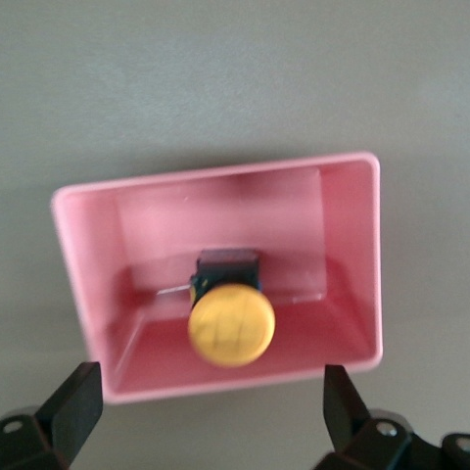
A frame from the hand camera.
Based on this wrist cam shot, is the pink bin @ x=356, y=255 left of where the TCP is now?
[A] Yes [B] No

B

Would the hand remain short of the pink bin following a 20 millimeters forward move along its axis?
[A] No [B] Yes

B

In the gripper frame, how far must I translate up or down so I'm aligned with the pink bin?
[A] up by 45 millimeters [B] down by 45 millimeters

A

